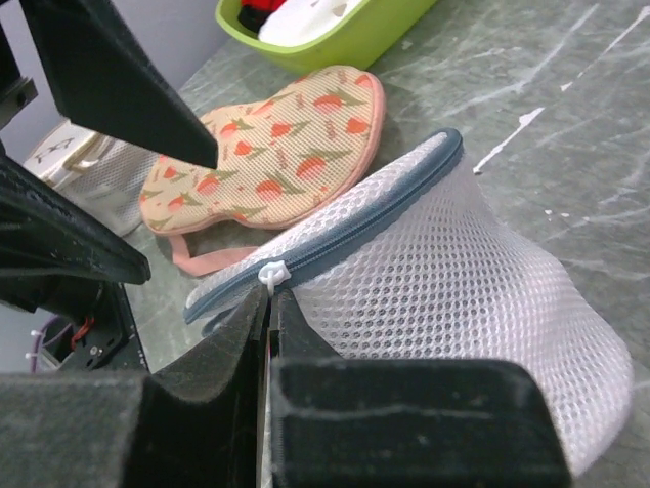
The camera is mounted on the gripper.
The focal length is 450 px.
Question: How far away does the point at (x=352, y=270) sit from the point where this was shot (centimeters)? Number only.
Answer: 14.5

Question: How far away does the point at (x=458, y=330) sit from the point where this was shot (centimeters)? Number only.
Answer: 15.3

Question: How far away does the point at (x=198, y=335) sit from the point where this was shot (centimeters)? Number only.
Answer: 43.8

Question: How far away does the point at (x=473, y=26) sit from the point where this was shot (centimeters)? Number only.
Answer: 45.6

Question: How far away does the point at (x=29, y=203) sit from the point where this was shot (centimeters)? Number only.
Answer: 12.0

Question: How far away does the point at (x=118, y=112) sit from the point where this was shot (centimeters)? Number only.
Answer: 17.8

